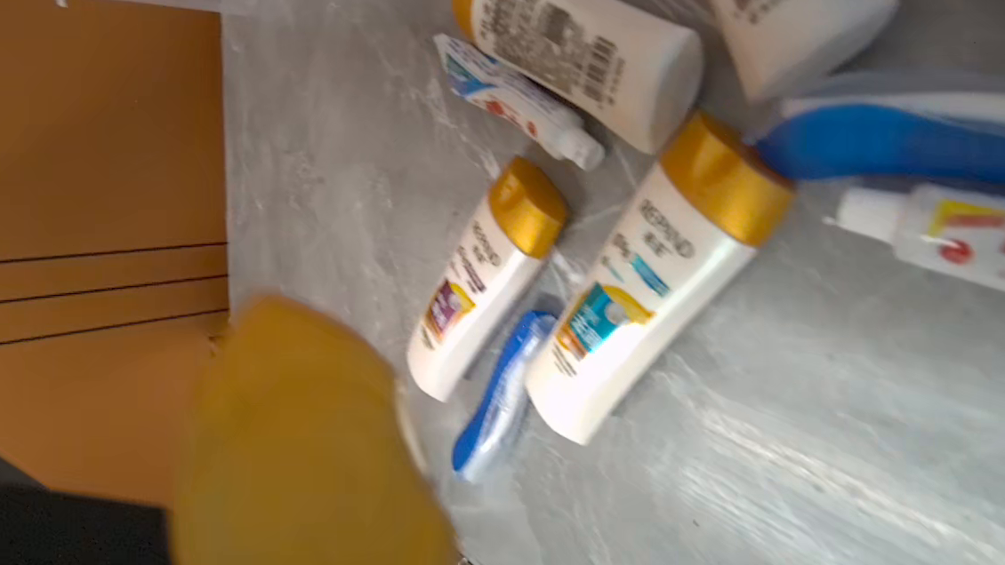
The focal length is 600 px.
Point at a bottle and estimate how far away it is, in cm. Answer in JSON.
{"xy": [707, 208], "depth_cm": 18.1}
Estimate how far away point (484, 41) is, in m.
0.252
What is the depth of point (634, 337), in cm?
20.5
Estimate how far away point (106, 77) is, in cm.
56.4
